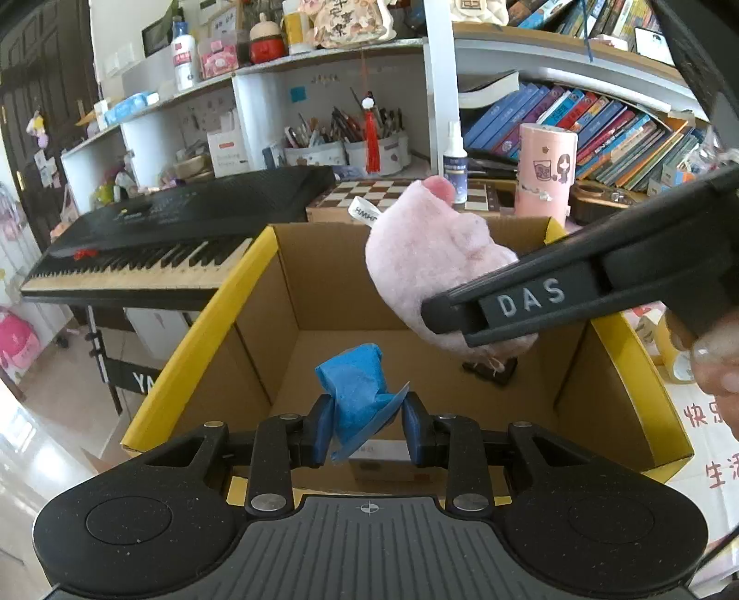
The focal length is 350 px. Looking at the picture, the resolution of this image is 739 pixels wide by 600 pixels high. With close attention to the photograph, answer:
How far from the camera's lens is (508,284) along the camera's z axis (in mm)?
84

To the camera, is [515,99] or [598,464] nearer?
[598,464]

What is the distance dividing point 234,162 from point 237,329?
65.4 centimetres

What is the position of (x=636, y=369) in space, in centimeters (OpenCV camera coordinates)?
(12.7, 2.5, 12.9)

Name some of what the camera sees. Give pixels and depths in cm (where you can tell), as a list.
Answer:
- yellow cardboard box (198, 333): 17.7 cm
- crumpled blue wrapper (358, 397): 14.0 cm
- small black binder clip (495, 375)
- pink plush pig (429, 263): 16.4 cm

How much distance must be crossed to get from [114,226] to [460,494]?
2.999 ft

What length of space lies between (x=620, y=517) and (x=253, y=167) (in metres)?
0.796

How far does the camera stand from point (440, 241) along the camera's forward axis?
0.164m

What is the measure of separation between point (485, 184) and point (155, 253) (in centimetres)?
58.9

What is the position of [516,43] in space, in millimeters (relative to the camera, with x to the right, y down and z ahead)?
(268, -511, 446)

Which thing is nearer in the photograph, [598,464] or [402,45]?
[598,464]

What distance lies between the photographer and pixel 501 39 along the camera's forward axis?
1.399ft

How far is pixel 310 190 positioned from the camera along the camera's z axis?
0.552m

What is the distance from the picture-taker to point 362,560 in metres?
0.046

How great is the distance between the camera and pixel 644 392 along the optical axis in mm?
120

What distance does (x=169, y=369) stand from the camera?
152 mm

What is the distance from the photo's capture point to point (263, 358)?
25.9cm

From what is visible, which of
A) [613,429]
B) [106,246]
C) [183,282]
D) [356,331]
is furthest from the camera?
[106,246]
